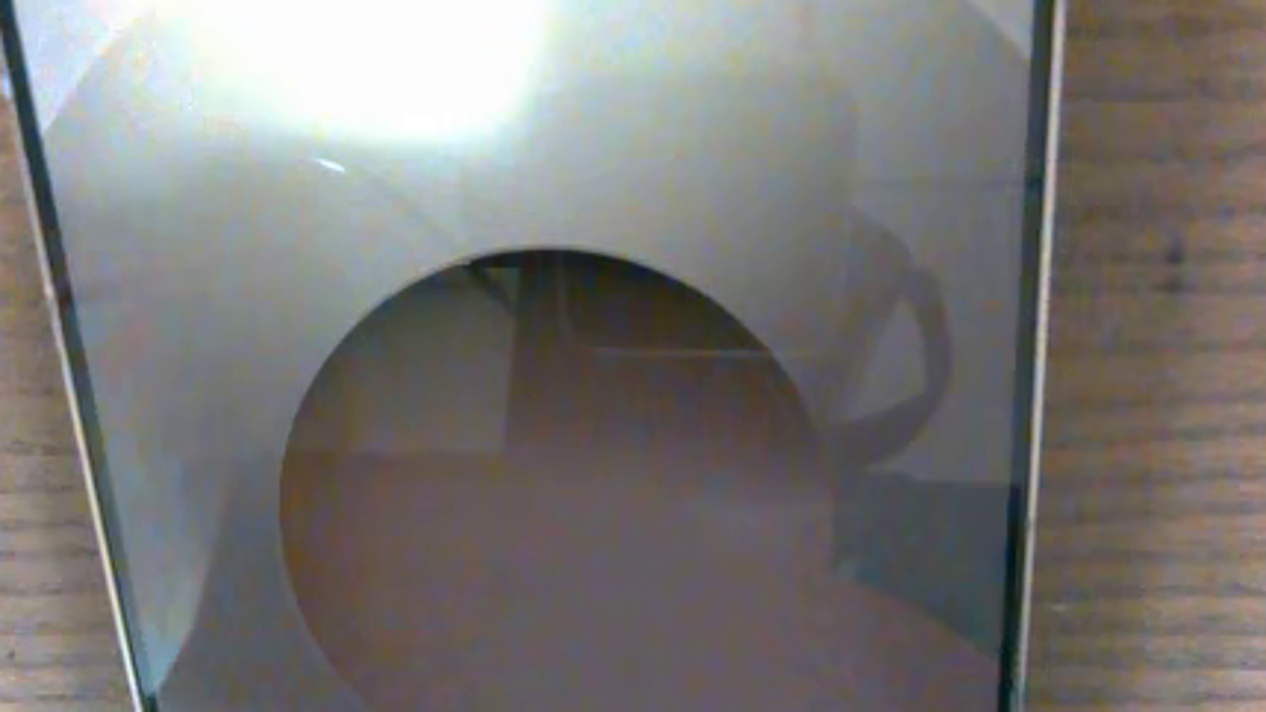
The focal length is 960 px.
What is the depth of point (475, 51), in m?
0.073
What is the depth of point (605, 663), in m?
0.086
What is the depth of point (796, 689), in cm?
8.7
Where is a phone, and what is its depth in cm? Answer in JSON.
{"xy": [543, 251], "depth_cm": 7.8}
